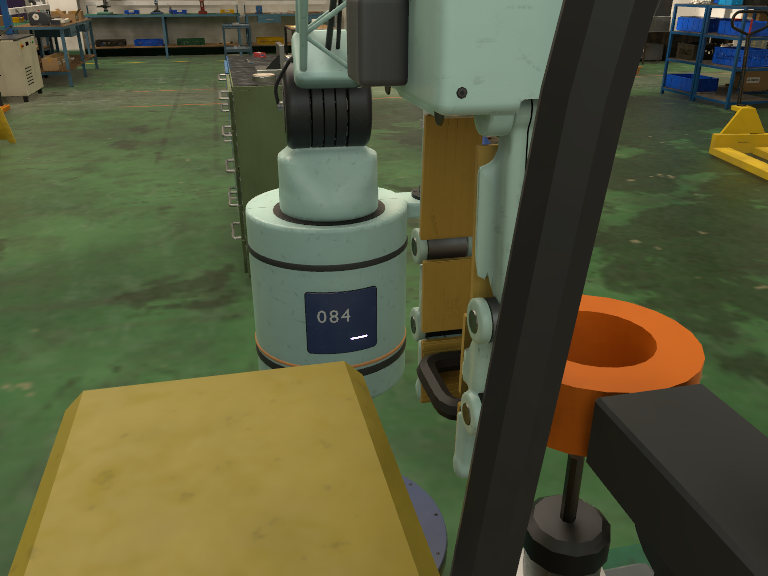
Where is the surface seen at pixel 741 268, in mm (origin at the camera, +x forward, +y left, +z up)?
(3651, -1921, 105)

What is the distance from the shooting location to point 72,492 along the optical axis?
32.0 centimetres

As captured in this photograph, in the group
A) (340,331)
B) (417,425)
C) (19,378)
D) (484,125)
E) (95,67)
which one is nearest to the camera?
(484,125)

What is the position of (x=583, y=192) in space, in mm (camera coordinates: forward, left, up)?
(121, -36, 17)

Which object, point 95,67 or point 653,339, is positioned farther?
point 95,67

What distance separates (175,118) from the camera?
7.770m

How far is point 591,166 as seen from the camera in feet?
0.392

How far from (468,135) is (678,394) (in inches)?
6.59

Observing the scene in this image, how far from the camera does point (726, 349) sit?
283.8cm

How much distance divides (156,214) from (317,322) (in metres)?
3.672

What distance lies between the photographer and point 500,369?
13.9 centimetres

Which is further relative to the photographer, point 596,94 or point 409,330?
point 409,330

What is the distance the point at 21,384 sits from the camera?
2.588 meters

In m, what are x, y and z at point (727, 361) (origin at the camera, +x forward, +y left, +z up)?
(2.747, -1.389, -0.297)

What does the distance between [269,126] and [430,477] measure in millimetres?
1791

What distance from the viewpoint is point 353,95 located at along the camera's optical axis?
1.064m

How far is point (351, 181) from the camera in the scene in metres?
1.117

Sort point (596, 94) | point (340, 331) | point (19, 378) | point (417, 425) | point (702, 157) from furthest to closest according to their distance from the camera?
1. point (702, 157)
2. point (19, 378)
3. point (417, 425)
4. point (340, 331)
5. point (596, 94)

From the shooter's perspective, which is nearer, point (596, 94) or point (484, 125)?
point (596, 94)

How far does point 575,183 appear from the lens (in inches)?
4.76

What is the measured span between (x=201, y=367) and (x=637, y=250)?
2543 millimetres

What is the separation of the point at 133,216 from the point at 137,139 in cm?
257.2

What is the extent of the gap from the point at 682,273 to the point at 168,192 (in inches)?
138.30
